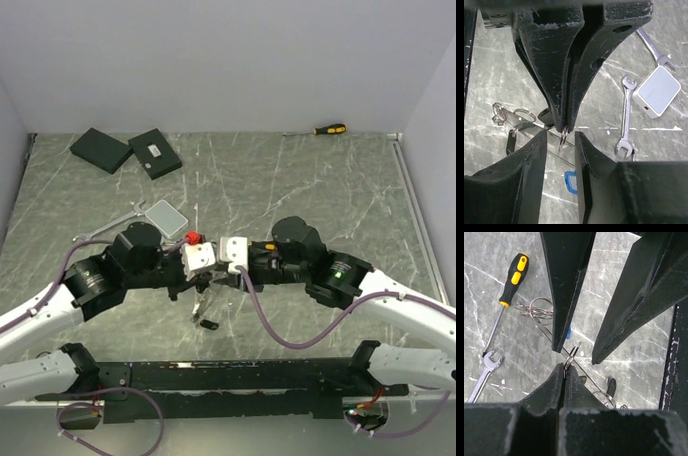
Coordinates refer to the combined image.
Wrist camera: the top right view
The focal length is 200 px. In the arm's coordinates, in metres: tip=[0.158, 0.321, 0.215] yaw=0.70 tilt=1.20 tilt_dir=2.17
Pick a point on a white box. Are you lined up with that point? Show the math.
White box: at (657, 91)
Spot straight below the gripper: (534, 158)
Gap right in the picture ≈ 0.242 m
Gap up in the picture ≈ 0.141 m
Picture right, in the arm's axes = (cos(yaw), sin(yaw)) = (cos(0.70), sin(0.70)) = (0.765, 0.644)
Picture up, in the arm's axes = (-sin(yaw), cos(yaw)) = (-0.644, 0.765)
Move = gap right × picture right + gap up × picture up = 0.242 × (0.765, 0.644) + 0.141 × (-0.644, 0.765) = (0.094, 0.264) m
New position = tip + move = (0.158, 0.321) + (0.094, 0.264) = (0.252, 0.585) m
Distance to move = √(0.094² + 0.264²) = 0.280 m
Lined up (within 0.02 m)? 0.280 ≥ 0.02, so no
